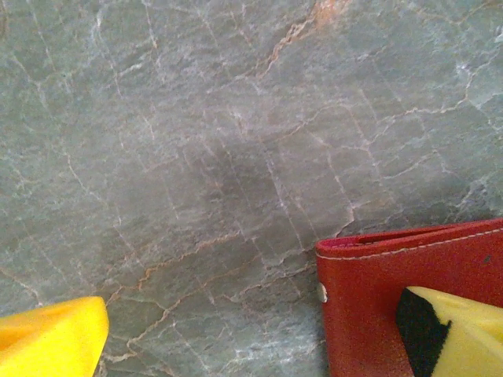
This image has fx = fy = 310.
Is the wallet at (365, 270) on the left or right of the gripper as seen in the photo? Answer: right
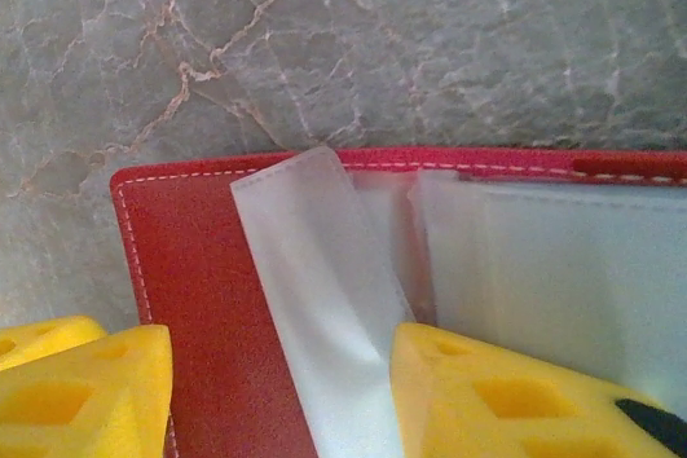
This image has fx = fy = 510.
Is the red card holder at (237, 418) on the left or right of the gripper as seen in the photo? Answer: left
